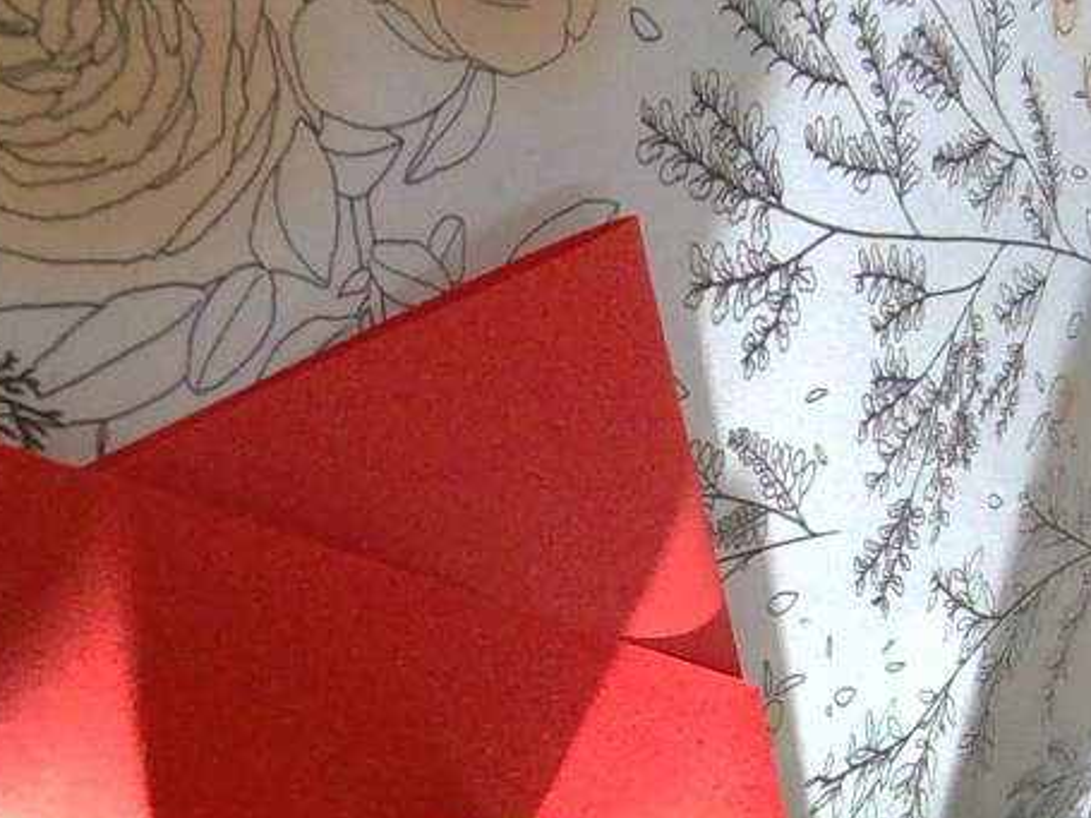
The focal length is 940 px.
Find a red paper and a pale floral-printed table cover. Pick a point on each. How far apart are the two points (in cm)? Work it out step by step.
Red paper: at (492, 442), depth ≈ 8.5 cm
Pale floral-printed table cover: at (39, 202), depth ≈ 6.3 cm
Offset across the image ≈ 3.5 cm
Depth offset = 8.5 − 6.3 = 2.2 cm
Distance = √(offset across the image² + depth offset²) = √(3.5² + 2.2²) = 4.1 cm
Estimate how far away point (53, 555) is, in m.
0.063
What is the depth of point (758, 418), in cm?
11.5
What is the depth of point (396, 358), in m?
0.079
